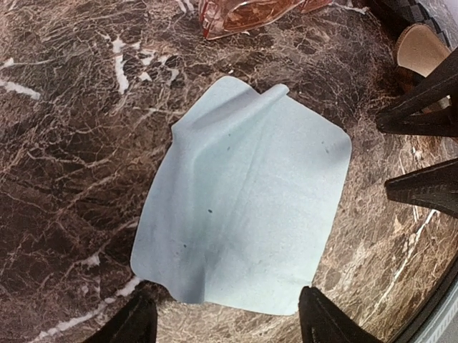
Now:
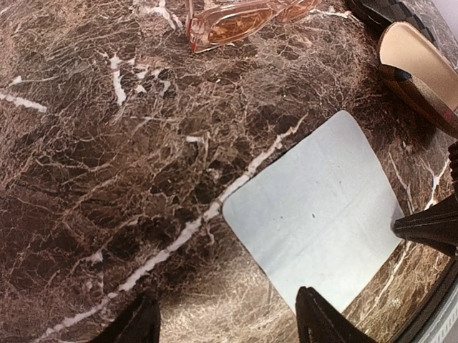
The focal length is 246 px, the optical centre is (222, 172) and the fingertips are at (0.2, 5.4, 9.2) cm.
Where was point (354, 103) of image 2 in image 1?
[369, 104]
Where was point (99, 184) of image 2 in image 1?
[97, 181]
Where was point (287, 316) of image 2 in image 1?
[289, 323]
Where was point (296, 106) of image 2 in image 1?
[312, 104]
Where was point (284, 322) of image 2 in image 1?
[286, 328]
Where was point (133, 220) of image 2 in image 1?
[133, 222]
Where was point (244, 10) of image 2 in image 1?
out of view
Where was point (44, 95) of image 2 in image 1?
[37, 80]
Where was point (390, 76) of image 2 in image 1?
[407, 80]
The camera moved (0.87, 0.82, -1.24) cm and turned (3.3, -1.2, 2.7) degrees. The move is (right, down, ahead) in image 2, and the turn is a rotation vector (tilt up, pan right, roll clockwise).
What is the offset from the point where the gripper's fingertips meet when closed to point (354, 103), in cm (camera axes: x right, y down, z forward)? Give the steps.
Match in image 1: (369, 104)
Lens distortion: too large to triangulate
Depth ≈ 19.0 cm
Right of the camera ≈ 11.7 cm
Down from the camera ≈ -6.1 cm
Offset = (right, down, depth) - fingertips = (11.7, -6.1, 19.0) - (0.2, 5.4, 9.2) = (11.5, -11.5, 9.8) cm
Would closing now pinch that exact spot? no
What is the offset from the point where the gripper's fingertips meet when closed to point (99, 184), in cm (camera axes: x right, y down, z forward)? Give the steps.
Match in image 1: (97, 181)
Lens distortion: noticeable, but triangulation still works here
Corrected for the turn = (97, 181) rotated by (-3.3, 1.2, -2.7) degrees = (104, 201)
Parallax in y = 201 - 184 = 17 px
Pixels from centre = 201 - 172 = 29 px
Depth = (focal length × move down - pixels from centre × move ahead) / parallax = (246 × 0.82 - 29 × (-1.24)) / 17 = (201.72 - (-35.96)) / 17 = 237.68 / 17 = 14.0 cm
Right of the camera ≈ -7.7 cm
Down from the camera ≈ 0.7 cm
Offset = (right, down, depth) - fingertips = (-7.7, 0.7, 14.0) - (0.2, 5.4, 9.2) = (-7.9, -4.7, 4.8) cm
Would closing now pinch that exact spot? no
